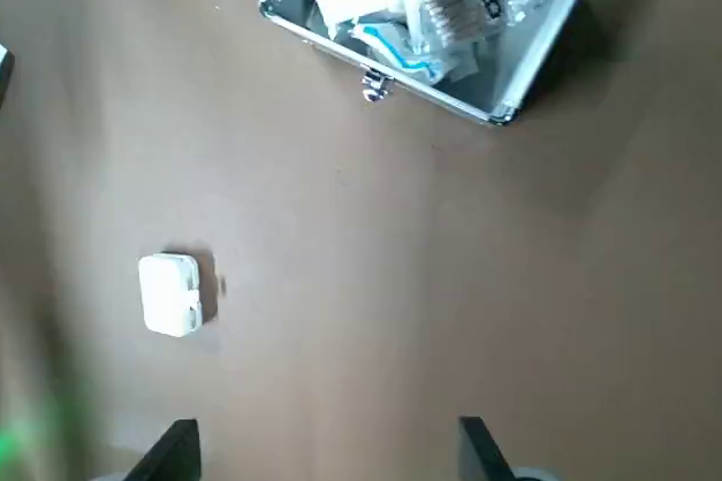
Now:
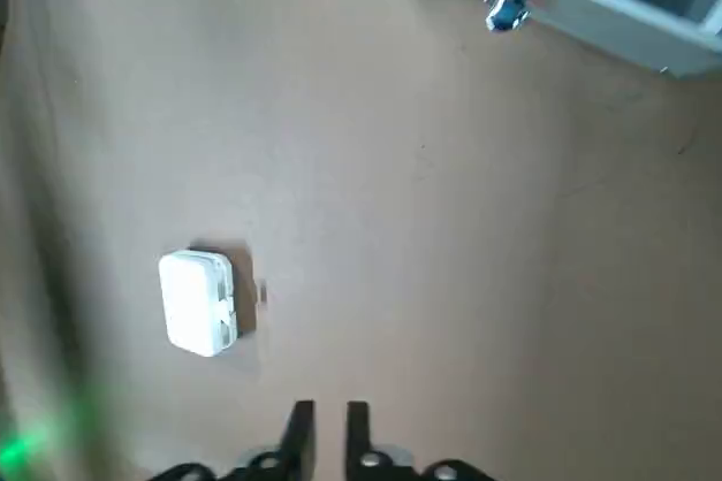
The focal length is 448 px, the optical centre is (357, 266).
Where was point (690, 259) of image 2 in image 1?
[515, 247]
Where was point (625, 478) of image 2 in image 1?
[492, 409]
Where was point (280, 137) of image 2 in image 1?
[235, 165]
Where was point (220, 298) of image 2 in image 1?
[189, 289]
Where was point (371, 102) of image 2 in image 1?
[300, 141]
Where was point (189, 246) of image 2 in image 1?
[163, 250]
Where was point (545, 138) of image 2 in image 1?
[418, 167]
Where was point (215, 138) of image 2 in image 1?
[185, 166]
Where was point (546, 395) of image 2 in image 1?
[434, 351]
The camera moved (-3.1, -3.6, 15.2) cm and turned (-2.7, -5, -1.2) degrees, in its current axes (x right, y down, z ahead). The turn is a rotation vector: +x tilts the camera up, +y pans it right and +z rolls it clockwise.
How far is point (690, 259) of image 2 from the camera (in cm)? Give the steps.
Same point in image 1: (515, 247)
Lens distortion: small
Corrected for the turn = (515, 247) rotated by (2.7, 5, 1.2) degrees = (562, 229)
Disparity in x = 562 − 690 = -128 px
Pixels from centre = 562 − 357 = 205 px
Depth = (focal length × move right − pixels from centre × move ahead) ÷ disparity = (448 × (-3.1) − 205 × 15.2) ÷ (-128) = (-1388.8 − 3116) ÷ (-128) = -4504.8 ÷ (-128) = 35.2 cm
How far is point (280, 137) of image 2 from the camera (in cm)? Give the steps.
Same point in image 1: (235, 165)
Lens distortion: small
Corrected for the turn = (235, 165) rotated by (2.7, 5, 1.2) degrees = (277, 143)
Disparity in y = 143 − 137 = 6 px, too small to triangulate
Estimated depth ≈ 42.6 cm
